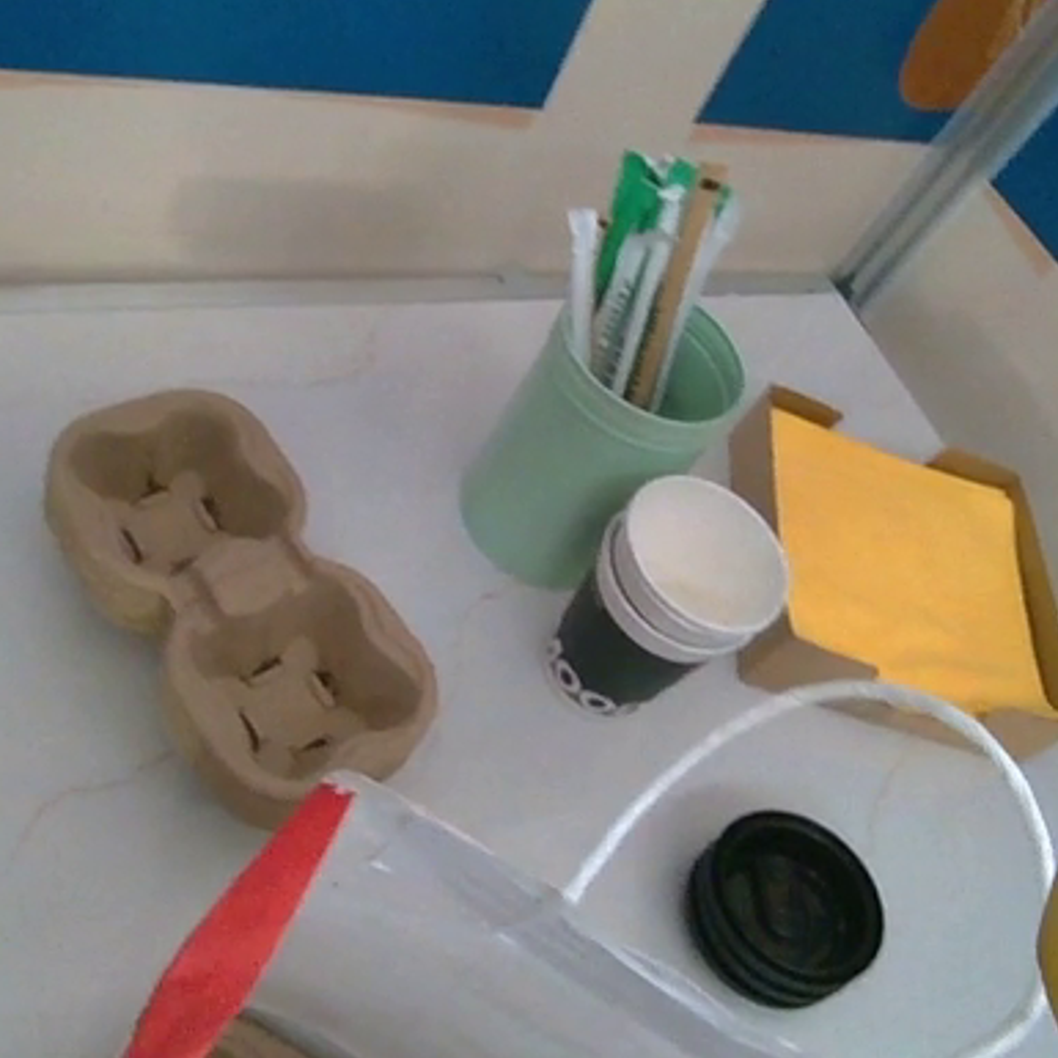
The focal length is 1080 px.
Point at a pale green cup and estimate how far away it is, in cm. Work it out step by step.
Pixel: (570, 452)
Edges: (531, 368), (645, 483)
Size in pixels = sqrt((645 - 531)^2 + (483 - 368)^2) = 162 px
Actual size: about 8.3 cm
Depth = focal length * actual size / size in pixels = 1080 * 8.3 / 162 = 55.3 cm
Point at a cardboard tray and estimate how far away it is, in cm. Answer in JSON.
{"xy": [776, 660], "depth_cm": 62.9}
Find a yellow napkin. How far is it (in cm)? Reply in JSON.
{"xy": [899, 548], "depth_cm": 71.2}
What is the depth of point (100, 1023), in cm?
43.0
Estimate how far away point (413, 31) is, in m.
0.616
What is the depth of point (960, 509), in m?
0.753
